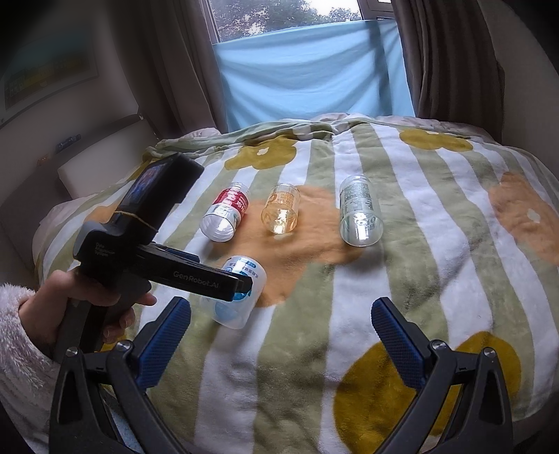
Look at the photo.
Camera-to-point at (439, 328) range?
6.7in
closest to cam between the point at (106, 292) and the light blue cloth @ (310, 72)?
The point at (106, 292)
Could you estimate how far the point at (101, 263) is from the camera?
3.9in
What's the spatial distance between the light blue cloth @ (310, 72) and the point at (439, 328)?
47.7in
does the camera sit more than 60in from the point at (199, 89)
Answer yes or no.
No
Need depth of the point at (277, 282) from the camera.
11.2in
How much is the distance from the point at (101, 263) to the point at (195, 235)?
12.5in
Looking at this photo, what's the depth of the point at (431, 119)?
27.6in
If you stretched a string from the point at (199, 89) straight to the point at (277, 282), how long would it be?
42.9in
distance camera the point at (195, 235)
16.2in
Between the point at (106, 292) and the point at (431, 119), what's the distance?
46.4in
